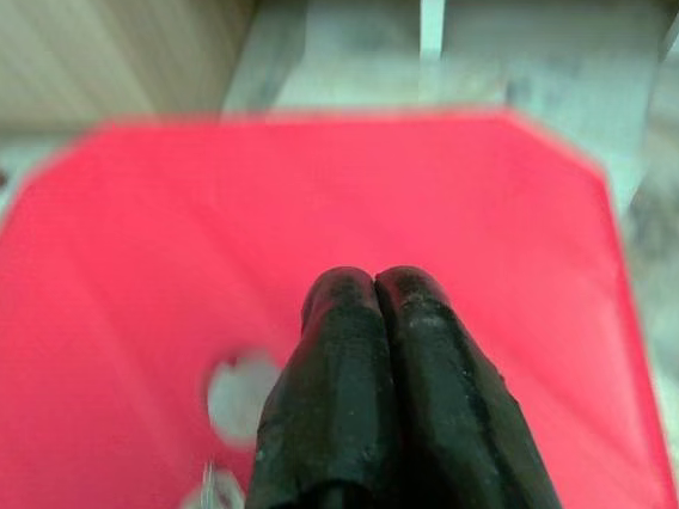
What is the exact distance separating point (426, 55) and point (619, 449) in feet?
2.747

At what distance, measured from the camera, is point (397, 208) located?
7.02 inches

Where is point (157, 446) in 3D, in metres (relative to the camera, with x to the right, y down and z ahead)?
(-0.056, 0.059, 0.148)

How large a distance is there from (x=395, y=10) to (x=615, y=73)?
410mm

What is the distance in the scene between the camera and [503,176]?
0.589ft

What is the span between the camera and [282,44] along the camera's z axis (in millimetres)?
924

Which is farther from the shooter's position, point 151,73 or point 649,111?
point 649,111

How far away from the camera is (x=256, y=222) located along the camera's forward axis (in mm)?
185

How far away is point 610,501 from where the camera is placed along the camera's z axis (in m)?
0.124

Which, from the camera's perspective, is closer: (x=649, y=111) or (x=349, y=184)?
(x=349, y=184)

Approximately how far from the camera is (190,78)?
738 mm

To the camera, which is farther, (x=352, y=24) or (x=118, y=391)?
(x=352, y=24)

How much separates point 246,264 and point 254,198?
0.030 meters

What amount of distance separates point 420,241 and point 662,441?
9.1 centimetres

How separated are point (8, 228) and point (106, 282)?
63 mm

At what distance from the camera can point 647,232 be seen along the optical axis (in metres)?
0.641

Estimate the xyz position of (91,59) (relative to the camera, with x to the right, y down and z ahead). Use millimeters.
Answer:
(-327, -258, 635)

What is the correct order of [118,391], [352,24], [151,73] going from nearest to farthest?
[118,391] → [151,73] → [352,24]

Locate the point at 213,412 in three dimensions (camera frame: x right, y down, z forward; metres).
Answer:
(-0.040, 0.051, 0.153)

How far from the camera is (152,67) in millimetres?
646

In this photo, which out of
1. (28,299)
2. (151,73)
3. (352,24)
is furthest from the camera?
(352,24)

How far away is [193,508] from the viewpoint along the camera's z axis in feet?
0.451

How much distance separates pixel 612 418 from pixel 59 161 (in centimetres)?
24.1
